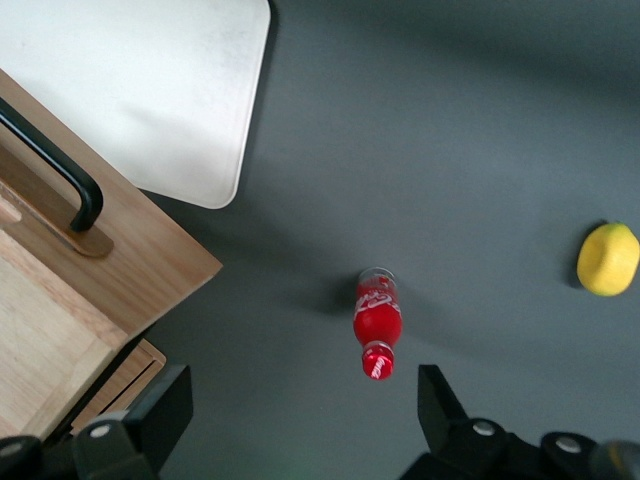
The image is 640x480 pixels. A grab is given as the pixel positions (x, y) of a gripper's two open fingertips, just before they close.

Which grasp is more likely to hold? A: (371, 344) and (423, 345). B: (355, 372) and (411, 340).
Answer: B

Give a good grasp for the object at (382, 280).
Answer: [[352, 342], [403, 343]]

